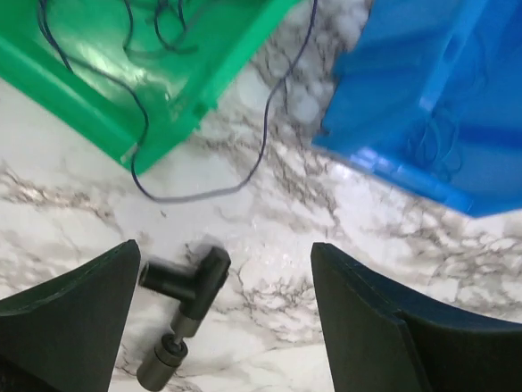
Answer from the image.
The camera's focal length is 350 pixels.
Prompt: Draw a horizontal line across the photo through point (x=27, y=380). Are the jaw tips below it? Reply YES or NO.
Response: NO

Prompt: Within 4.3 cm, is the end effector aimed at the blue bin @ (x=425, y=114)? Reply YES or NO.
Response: NO

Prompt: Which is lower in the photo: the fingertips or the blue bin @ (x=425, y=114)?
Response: the fingertips

